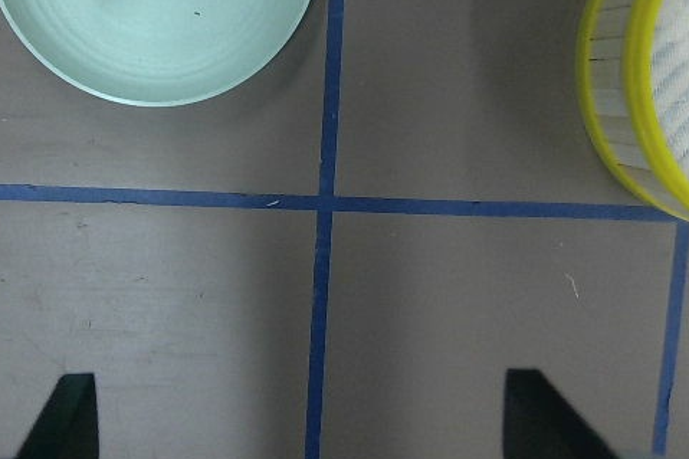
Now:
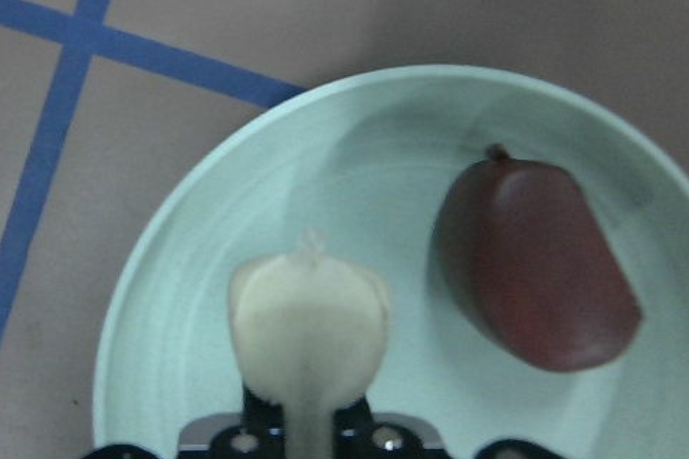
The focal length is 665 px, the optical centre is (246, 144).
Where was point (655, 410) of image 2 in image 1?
out of view
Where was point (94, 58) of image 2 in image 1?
out of view
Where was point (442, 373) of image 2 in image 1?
out of view
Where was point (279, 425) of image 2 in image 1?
on the gripper
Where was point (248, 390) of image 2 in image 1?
on the gripper
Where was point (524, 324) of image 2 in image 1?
out of view
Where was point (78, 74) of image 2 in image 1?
out of view
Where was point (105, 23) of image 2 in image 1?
out of view
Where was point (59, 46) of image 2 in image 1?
out of view
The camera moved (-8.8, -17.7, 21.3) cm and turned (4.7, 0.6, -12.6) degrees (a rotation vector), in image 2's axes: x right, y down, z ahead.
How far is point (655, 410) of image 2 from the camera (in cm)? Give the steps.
Match in image 1: out of view, so can't triangulate
Estimated depth ≈ 21.6 cm
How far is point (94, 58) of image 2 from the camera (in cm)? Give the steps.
Match in image 1: out of view, so can't triangulate
Estimated depth ≈ 21.6 cm
